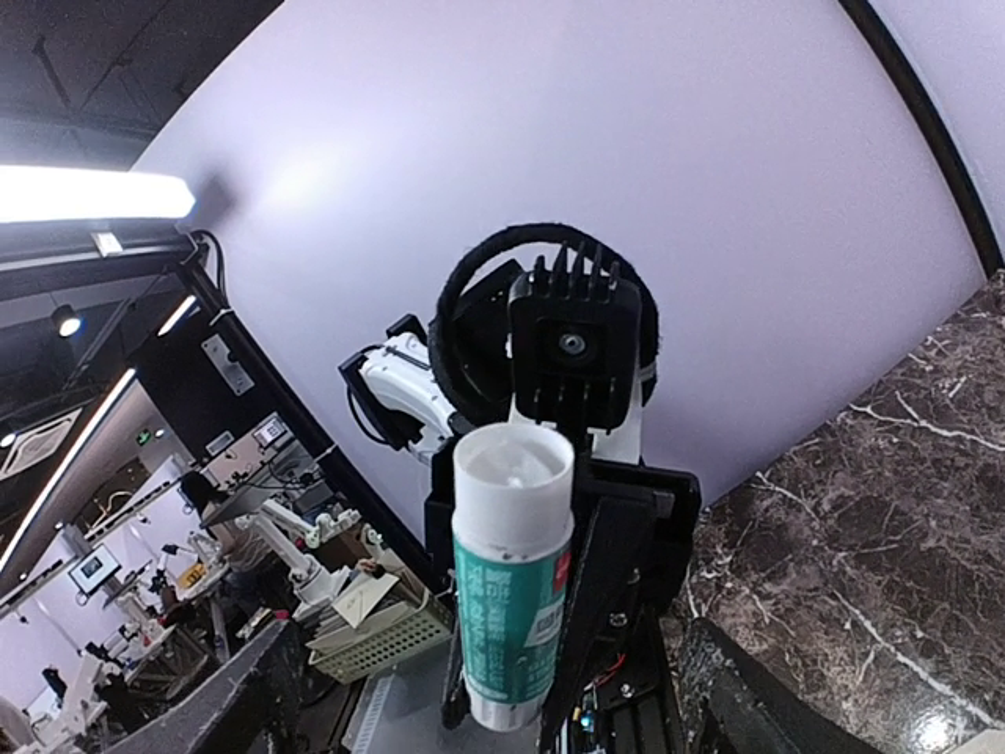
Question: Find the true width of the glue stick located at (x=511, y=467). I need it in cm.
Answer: That'd be about 2 centimetres.

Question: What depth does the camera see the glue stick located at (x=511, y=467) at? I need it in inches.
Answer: Somewhere near 4 inches.

